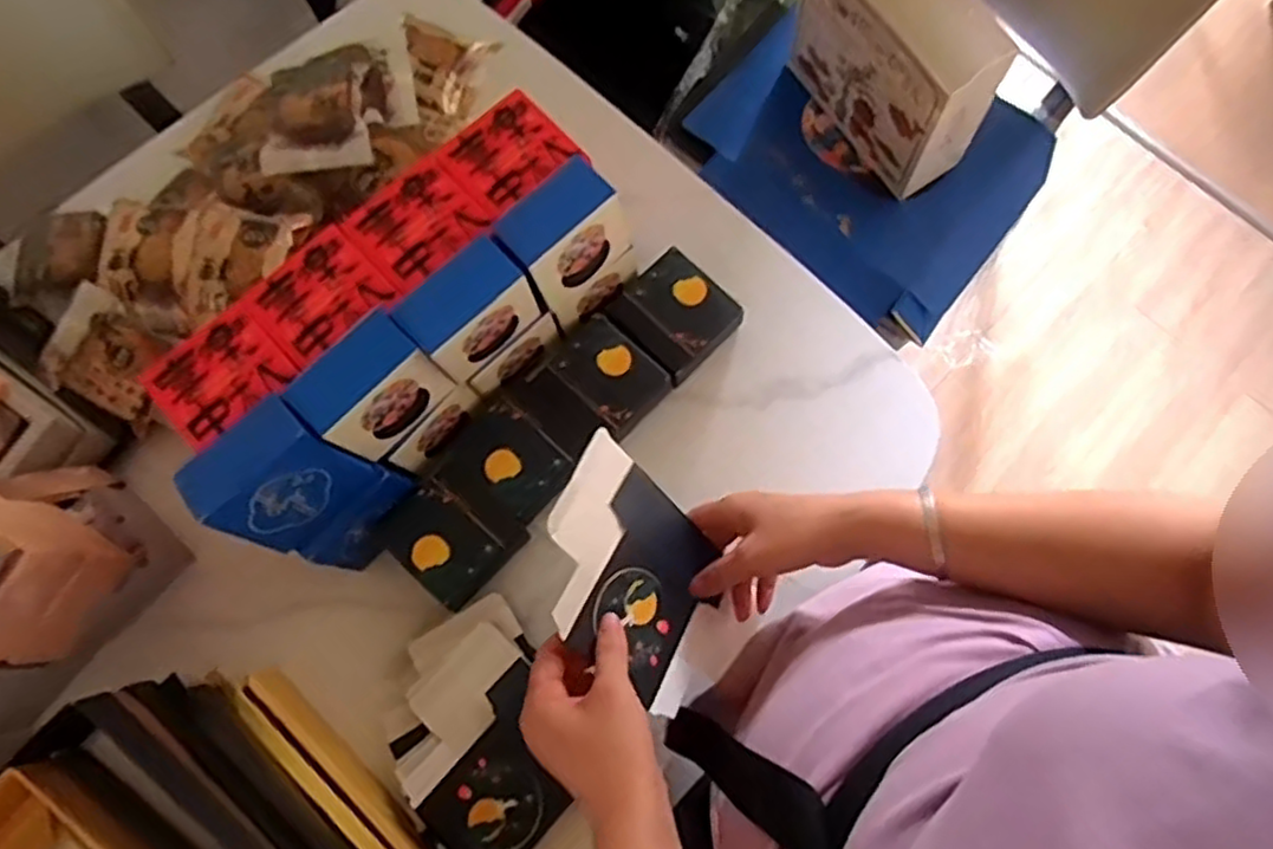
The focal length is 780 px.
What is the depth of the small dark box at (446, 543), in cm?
63.7
